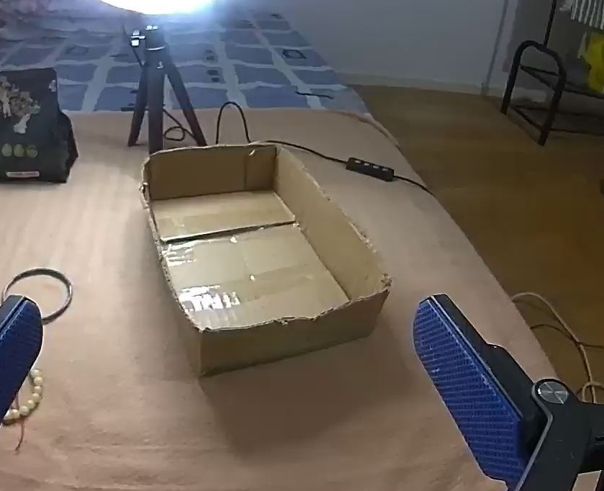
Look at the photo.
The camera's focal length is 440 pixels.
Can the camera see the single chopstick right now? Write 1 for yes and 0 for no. 0
What is the depth value of the cardboard box at [353, 239]? In millimeters, please. 418 millimeters
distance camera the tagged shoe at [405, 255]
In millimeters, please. Not in this picture
